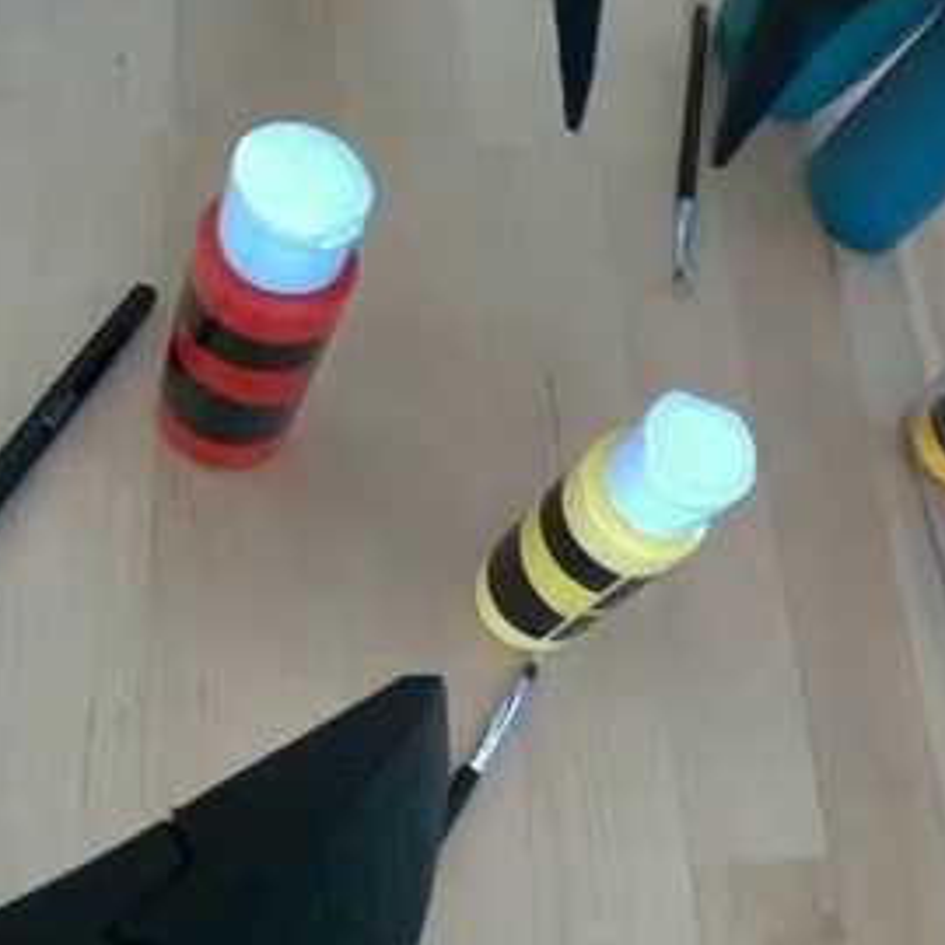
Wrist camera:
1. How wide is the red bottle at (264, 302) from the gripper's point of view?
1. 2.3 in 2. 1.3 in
2. 1.3 in
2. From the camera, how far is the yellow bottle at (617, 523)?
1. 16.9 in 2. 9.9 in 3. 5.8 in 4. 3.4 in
2. 9.9 in
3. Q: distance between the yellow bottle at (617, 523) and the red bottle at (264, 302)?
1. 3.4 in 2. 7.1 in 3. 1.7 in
1. 3.4 in
